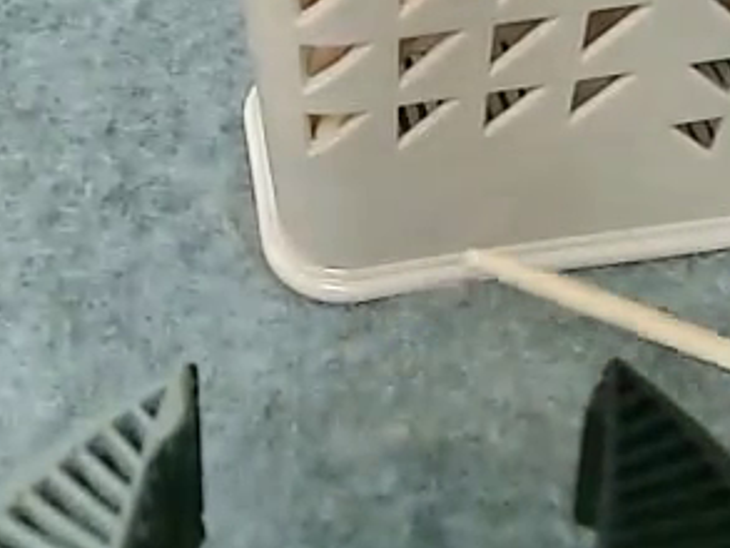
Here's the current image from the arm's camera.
1. How far off is the surface at <369, 300> from whoever took this picture? Answer in a sentence.
By my estimate, the surface at <369, 300> is 0.215 m from the camera.
2. Is the distance from the camera to the surface at <58, 66> greater than the distance to the surface at <73, 526>? True or false?
true
3. In this picture, how far from the camera is the surface at <265, 434>? Answer in a sentence.
The distance between the lens and the surface at <265, 434> is 0.204 m.
4. So how far is the surface at <641, 362> from the surface at <265, 434>? Answer in a sentence.
From the surface at <641, 362> to the surface at <265, 434> it is 0.069 m.
5. Estimate the camera's range to the surface at <641, 362>. Answer in a sentence.
From the lens, the surface at <641, 362> is about 0.206 m away.
6. Report the depth value at the surface at <153, 280>. Answer in a sentence.
From the lens, the surface at <153, 280> is about 0.224 m away.
7. From the viewpoint of this shot, is the surface at <262, 215> under 0.1 m away? True or false?
false
